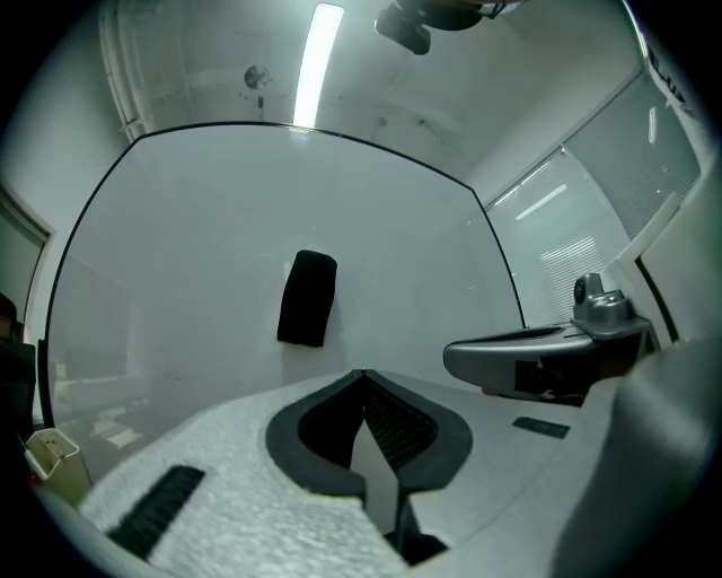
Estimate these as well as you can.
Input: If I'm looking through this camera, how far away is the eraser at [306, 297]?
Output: 19.3 centimetres
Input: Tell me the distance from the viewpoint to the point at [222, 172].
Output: 22.1 centimetres
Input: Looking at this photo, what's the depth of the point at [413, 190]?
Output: 39.3 centimetres
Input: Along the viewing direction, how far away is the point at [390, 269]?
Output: 27.9 centimetres
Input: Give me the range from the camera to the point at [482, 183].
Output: 156.5 centimetres
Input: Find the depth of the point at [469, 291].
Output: 34.5 centimetres
